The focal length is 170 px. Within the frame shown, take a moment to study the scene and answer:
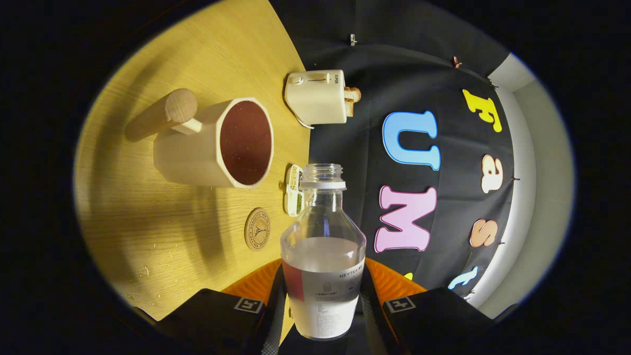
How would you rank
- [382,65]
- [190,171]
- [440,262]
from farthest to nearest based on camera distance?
[382,65] → [440,262] → [190,171]

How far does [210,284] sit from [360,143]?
76.9cm

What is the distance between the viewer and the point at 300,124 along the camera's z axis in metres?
0.611

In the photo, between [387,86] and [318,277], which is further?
[387,86]

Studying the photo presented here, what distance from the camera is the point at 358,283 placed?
3.81 inches

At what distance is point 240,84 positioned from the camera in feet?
0.870

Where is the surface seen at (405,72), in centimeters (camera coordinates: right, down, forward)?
(50.1, -71.4, 72.0)

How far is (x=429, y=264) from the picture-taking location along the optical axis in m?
0.658

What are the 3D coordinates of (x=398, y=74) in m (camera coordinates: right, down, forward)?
(0.454, -0.693, 0.727)

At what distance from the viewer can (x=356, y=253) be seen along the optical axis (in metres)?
0.093

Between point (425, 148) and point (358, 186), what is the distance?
40.1 cm

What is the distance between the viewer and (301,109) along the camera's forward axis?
468 millimetres

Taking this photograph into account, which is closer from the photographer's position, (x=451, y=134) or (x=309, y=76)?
(x=309, y=76)

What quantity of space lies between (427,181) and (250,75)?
822mm

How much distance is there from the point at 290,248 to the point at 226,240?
178 mm

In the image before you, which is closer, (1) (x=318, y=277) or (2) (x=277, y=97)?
(1) (x=318, y=277)

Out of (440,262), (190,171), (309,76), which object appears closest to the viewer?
(190,171)

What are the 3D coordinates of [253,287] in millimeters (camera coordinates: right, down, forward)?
(-42, 79, 83)

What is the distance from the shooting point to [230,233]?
0.230 m

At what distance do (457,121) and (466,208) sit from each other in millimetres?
551

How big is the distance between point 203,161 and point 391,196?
748mm

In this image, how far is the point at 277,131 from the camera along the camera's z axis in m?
0.435

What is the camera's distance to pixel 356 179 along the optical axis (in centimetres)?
74.4
